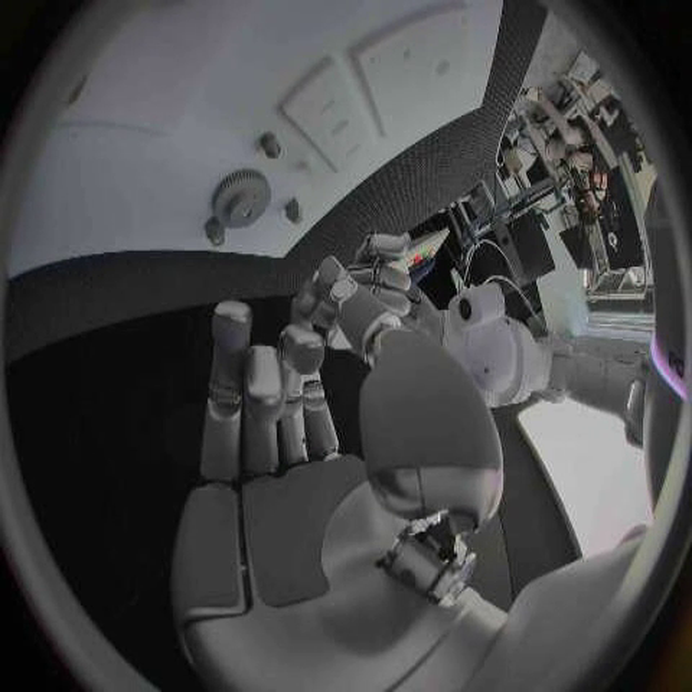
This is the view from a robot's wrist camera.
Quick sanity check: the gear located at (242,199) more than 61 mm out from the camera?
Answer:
Yes.
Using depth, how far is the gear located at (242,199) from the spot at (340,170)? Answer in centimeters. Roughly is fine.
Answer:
13 cm.
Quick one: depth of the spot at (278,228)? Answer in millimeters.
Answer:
251 mm.
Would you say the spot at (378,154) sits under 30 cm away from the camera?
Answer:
Yes.
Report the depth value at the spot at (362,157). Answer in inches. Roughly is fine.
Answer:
8 in.
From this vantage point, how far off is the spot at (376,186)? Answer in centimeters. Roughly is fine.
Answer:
28 cm.
